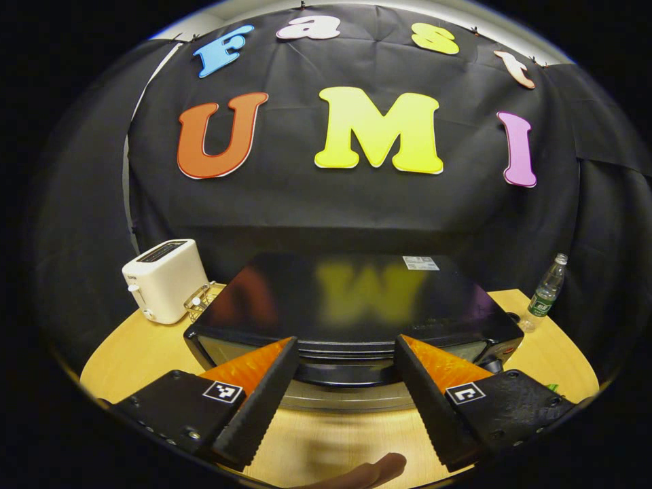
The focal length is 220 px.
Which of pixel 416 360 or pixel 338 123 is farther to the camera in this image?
pixel 338 123

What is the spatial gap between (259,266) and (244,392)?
0.209 metres

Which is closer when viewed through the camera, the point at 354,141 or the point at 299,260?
the point at 299,260

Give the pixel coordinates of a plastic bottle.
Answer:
[547,284]

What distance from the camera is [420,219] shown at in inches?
19.70

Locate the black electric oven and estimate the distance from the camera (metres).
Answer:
[354,299], 0.199 metres

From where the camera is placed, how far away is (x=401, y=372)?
11.0cm

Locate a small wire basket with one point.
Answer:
(197, 309)

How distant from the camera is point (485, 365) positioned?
128mm

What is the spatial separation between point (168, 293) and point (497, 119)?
0.997 metres

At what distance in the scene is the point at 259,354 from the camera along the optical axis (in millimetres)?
112

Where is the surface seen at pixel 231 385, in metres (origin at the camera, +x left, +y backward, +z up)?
(0.044, -0.068, -0.068)

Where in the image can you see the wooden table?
(123, 360)

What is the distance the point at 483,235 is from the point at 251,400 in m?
0.653

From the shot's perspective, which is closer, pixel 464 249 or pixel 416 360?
pixel 416 360

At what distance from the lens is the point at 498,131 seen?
0.396m

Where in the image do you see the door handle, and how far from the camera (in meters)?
(347, 371), 0.131 meters

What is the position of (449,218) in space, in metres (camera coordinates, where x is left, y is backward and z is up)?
(-0.316, -0.492, 0.079)

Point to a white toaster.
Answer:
(163, 278)

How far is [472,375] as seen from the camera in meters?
0.067

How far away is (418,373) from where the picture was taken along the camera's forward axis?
0.273ft

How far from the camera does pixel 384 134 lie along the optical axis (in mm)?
456

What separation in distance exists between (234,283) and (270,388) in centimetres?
16.5
